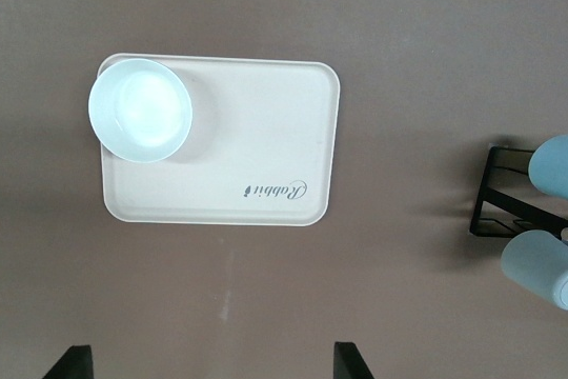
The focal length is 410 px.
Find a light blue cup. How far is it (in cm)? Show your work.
Position in the image: (551, 163)
Edge pixels: (551, 139), (551, 195)
Apparent span = 195 − 139 = 56 px
Real span ≈ 6.6 cm
Distance = focal length × real span / apparent span = 410 × 6.6 / 56 = 48.3 cm
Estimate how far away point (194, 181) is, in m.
0.557
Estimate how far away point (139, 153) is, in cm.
50.5
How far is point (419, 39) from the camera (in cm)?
51.6
